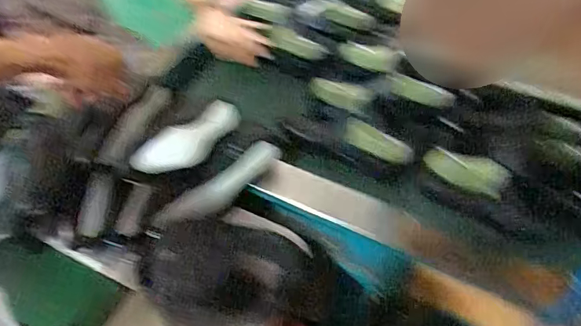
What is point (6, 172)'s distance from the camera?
2.532 ft

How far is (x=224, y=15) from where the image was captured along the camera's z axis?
1072 mm

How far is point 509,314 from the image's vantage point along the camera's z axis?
78.2 centimetres

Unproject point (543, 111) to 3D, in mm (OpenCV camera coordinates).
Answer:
(488, -99, 880)

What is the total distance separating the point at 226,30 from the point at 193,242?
0.559 metres

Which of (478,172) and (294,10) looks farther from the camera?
(294,10)

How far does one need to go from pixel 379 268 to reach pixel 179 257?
0.372m

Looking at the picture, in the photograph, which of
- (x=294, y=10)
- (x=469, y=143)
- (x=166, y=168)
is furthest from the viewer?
(x=294, y=10)

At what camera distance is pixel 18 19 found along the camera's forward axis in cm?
101.8

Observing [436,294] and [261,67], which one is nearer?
[436,294]

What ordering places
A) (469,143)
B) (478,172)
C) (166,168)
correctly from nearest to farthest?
(166,168) → (478,172) → (469,143)

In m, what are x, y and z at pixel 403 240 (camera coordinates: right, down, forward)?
(0.212, 0.147, 0.860)

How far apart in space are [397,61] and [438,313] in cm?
53.7

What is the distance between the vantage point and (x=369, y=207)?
866 millimetres

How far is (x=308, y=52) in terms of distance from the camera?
1.066 meters

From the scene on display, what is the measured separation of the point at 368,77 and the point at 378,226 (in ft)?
1.168

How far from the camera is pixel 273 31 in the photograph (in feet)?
3.499

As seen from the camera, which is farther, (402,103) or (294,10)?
(294,10)

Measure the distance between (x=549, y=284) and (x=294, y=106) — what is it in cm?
58.2

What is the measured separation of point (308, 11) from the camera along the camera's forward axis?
120.8 centimetres

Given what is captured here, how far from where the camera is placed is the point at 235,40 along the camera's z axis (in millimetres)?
1079

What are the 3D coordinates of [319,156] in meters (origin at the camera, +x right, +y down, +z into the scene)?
(0.060, -0.014, 0.937)

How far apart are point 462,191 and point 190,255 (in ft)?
1.629
